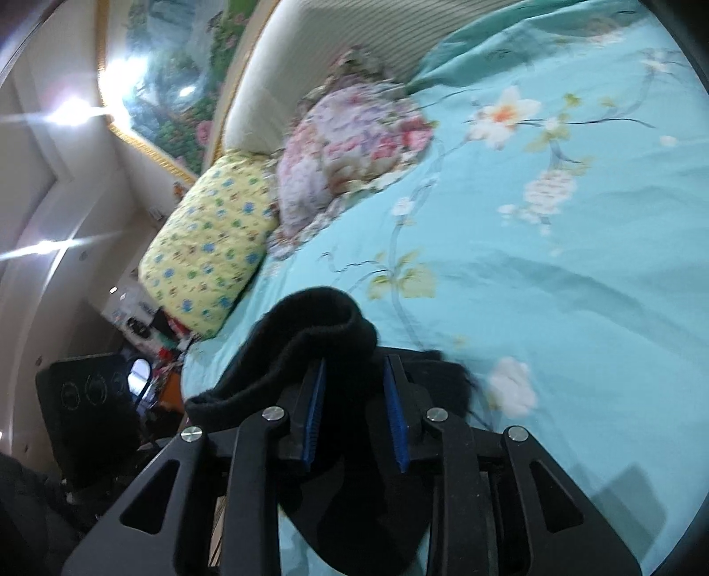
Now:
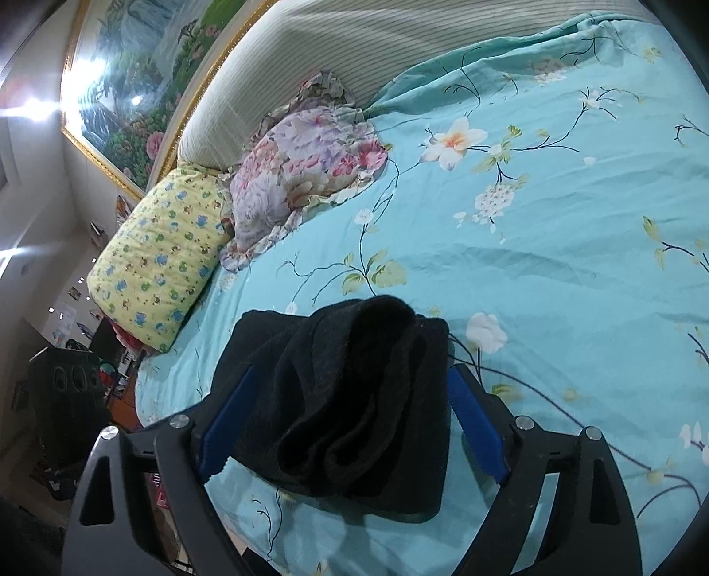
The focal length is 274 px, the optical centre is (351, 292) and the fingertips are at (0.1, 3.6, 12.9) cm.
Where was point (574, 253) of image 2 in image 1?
[652, 284]
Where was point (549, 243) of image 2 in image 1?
[617, 264]
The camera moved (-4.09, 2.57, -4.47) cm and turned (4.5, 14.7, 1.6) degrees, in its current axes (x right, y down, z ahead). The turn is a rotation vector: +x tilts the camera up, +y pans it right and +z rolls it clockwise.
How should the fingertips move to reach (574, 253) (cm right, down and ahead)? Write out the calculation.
Same point in image 1: (652, 284)
Lens distortion: too large to triangulate
Depth by eye ~ 13.6 cm
Right of the camera ~ 14.8 cm
Down from the camera ~ -2.6 cm
Offset = (right, down, depth) - fingertips = (14.8, -2.6, 13.6) - (0.1, 3.6, 12.9) = (14.7, -6.2, 0.7) cm
Between the fingers? no
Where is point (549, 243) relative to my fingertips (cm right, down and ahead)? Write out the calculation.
Same point in image 1: (617, 264)
Lens distortion: too large to triangulate
Depth by eye ~ 15.5 cm
Right of the camera ~ 14.1 cm
Down from the camera ~ -3.4 cm
Offset = (right, down, depth) - fingertips = (14.1, -3.4, 15.5) - (0.1, 3.6, 12.9) = (14.0, -7.0, 2.6) cm
Between the fingers? no
